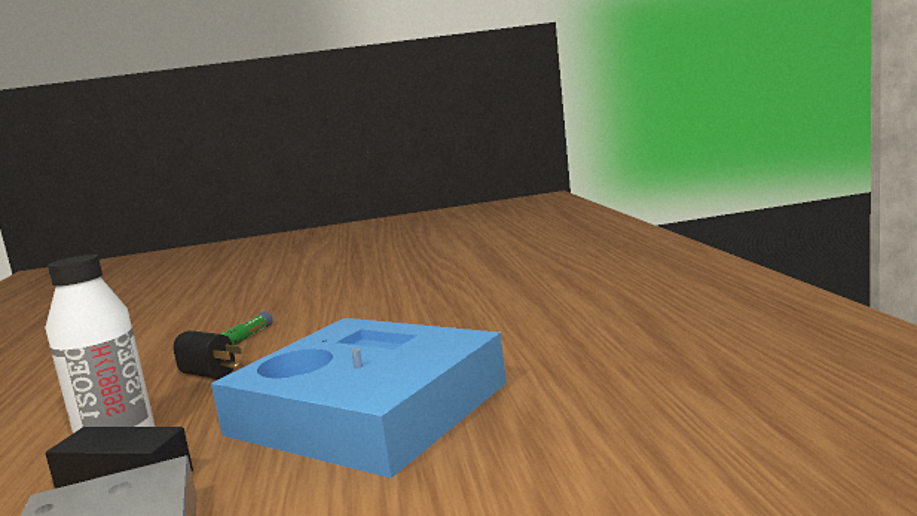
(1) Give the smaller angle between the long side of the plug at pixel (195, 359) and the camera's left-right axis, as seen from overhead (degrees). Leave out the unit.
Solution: 32
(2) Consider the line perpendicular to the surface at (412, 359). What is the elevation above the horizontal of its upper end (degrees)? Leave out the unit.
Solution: 90
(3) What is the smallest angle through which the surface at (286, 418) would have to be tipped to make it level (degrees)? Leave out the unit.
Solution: 90
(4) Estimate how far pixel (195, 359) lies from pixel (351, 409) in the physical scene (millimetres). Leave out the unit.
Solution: 234
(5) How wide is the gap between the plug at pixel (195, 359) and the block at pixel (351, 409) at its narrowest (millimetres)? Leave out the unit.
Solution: 68
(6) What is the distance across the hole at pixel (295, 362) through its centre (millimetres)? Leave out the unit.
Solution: 52
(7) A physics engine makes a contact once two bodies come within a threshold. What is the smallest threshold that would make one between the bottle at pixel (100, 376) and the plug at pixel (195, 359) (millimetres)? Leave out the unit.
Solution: 71
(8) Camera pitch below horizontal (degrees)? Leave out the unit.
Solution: 13
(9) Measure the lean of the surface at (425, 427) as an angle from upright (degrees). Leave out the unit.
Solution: 0
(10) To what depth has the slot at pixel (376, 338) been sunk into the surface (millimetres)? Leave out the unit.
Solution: 8
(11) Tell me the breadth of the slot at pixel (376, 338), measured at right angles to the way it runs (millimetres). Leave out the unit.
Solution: 28
